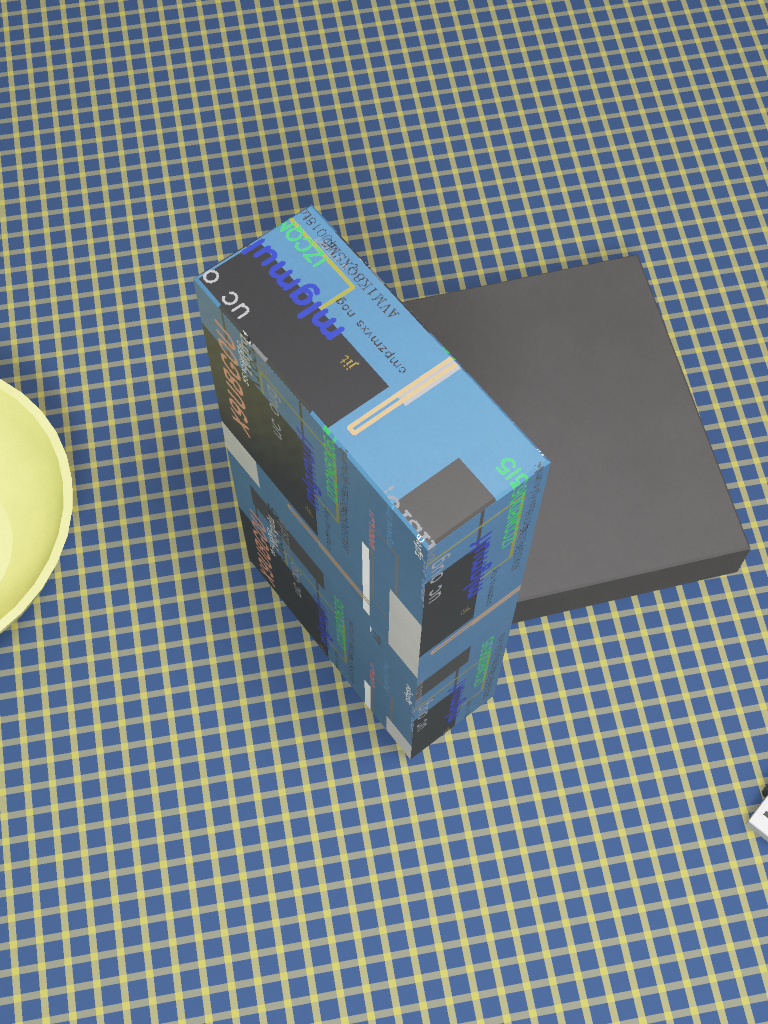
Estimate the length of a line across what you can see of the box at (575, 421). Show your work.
Physical size ~ 12.5 cm
Endpoints: (526, 277), (634, 595)
Apparent size = sqrt((634 - 526)**2 + (595 - 277)**2) = 336 px
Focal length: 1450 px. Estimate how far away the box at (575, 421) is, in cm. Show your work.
Depth = focal length * physical size / apparent size = 1450 * 12.5 / 336 = 53.9 cm
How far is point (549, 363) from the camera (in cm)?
51.7
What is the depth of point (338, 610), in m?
0.43
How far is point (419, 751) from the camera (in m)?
0.48
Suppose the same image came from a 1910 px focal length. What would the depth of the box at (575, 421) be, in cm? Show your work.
Depth = focal length * physical size / apparent size = 1910 * 12.5 / 336 = 71.1 cm
